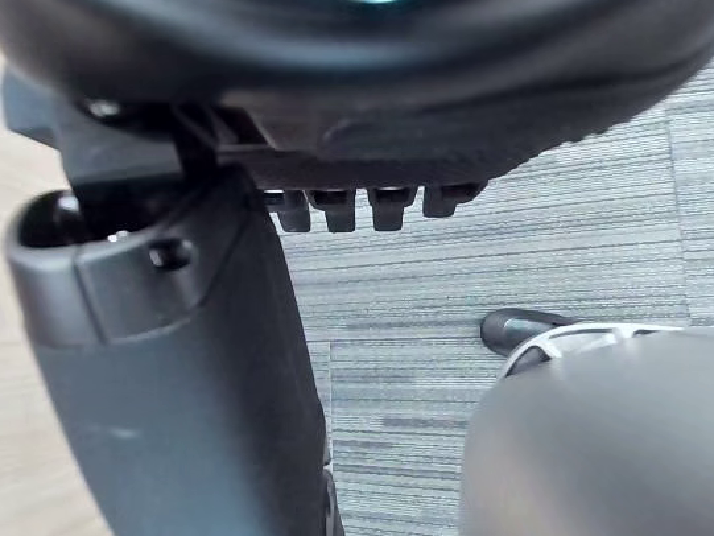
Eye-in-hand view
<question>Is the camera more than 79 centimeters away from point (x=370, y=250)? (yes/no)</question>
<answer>no</answer>
